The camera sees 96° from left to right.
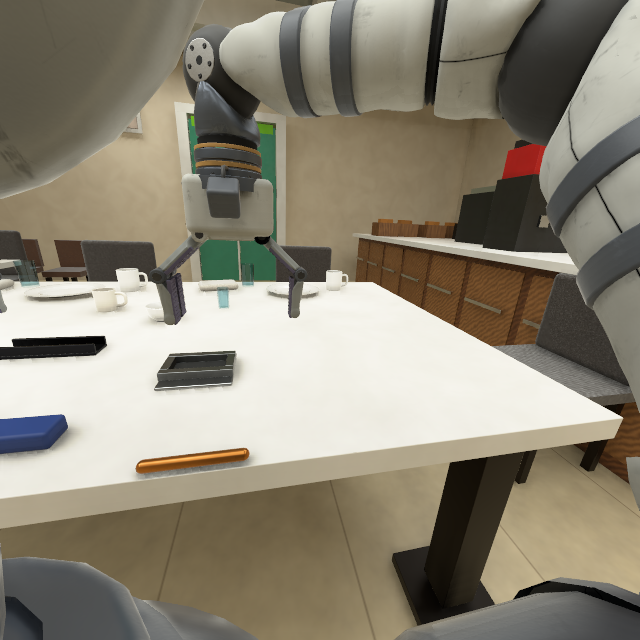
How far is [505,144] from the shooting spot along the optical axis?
14.800 feet

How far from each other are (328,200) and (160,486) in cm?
529.2

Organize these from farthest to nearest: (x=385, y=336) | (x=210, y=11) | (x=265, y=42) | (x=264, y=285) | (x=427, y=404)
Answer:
(x=210, y=11), (x=264, y=285), (x=385, y=336), (x=427, y=404), (x=265, y=42)

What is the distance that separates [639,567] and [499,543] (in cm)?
45.1

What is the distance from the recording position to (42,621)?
0.143 feet

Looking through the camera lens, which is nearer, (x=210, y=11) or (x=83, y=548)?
(x=83, y=548)

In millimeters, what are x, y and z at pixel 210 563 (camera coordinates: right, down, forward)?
(-359, 798, 933)

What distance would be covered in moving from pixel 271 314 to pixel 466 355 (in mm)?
659

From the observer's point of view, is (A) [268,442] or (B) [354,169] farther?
(B) [354,169]

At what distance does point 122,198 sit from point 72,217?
2.643ft

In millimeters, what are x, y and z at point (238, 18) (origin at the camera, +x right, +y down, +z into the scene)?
(-837, -3097, 2923)

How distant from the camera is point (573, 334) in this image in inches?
55.76

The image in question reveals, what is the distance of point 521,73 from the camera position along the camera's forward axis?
0.537 feet

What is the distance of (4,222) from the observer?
4.261m

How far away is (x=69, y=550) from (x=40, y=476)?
93.3 centimetres

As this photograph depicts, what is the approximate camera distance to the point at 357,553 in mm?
980

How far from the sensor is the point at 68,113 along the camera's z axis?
1.56 inches

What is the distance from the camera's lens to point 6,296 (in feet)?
3.714

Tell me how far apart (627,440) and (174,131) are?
229.10 inches

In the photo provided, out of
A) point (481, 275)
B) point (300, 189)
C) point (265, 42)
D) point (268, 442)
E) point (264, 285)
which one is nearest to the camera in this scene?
point (265, 42)

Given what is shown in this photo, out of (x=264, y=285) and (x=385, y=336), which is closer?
(x=385, y=336)

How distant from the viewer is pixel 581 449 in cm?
149.5

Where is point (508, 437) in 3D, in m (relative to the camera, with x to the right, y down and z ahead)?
(0.331, 0.207, 0.500)
